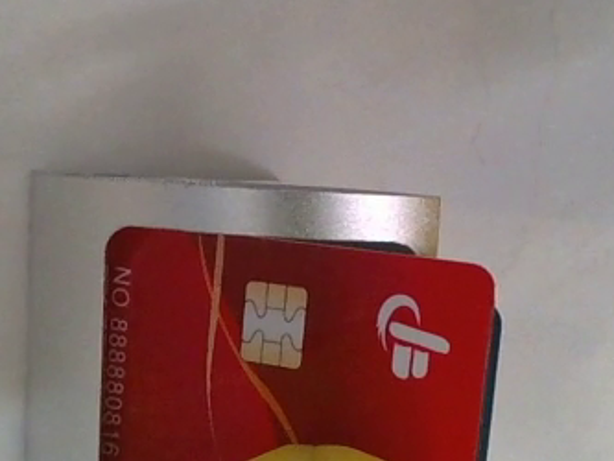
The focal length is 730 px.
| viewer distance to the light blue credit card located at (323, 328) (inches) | No light blue credit card visible |
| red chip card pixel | (303, 353) |
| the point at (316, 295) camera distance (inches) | 3.6 |
